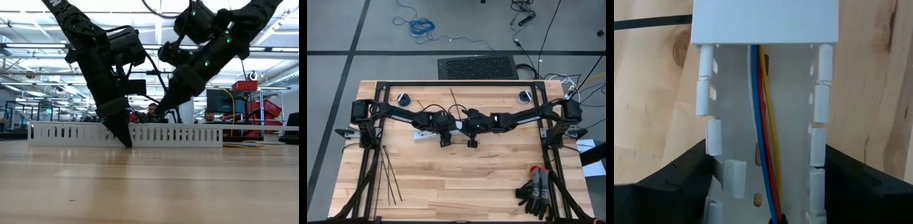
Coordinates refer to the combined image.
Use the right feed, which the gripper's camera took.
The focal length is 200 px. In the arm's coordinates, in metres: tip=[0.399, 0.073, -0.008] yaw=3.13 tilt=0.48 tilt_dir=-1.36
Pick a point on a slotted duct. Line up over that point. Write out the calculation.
Slotted duct: at (793, 99)
Spot straight below the gripper: (762, 149)
Offset right in the picture ≈ 0.016 m
Offset up in the picture ≈ 0.025 m
Picture right, in the arm's axes = (cos(yaw), sin(yaw)) = (cos(3.13), sin(3.13)) = (-1.000, 0.012)
Picture up, in the arm's axes = (-sin(yaw), cos(yaw)) = (-0.012, -1.000)
Move = offset right × picture right + offset up × picture up = 0.016 × (-1.000, 0.012) + 0.025 × (-0.012, -1.000) = (-0.016, -0.025) m
New position = tip + move = (0.399, 0.073) + (-0.016, -0.025) = (0.383, 0.048) m
Distance to move = √((-0.016)² + (-0.025)²) = 0.030 m
Lined up before moving (within 0.02 m)? 0.030 ≥ 0.02, so no
